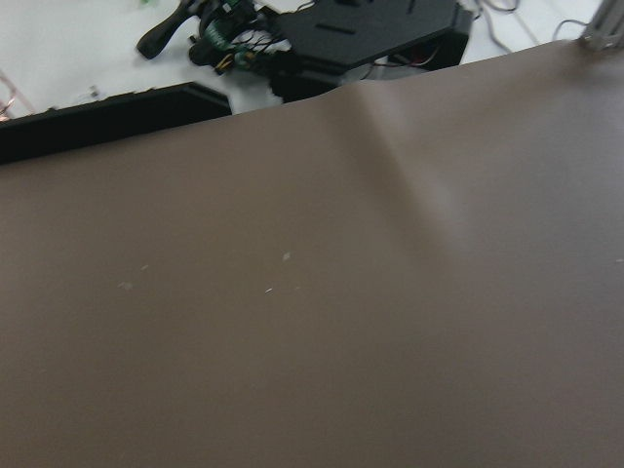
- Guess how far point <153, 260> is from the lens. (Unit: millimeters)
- I'd estimate 478 millimetres.
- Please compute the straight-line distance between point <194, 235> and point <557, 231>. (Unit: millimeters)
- My estimate is 392 millimetres.
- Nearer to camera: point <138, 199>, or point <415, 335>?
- Should be point <415, 335>.
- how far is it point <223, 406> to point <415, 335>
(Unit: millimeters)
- Close to 191 millimetres.
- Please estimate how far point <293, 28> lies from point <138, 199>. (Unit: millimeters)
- Roughly 312 millimetres in a straight line.
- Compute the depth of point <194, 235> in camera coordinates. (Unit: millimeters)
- Roughly 492 millimetres.
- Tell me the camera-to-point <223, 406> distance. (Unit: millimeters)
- Looks like 411 millimetres.
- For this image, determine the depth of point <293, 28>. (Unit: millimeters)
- I'd estimate 616 millimetres.
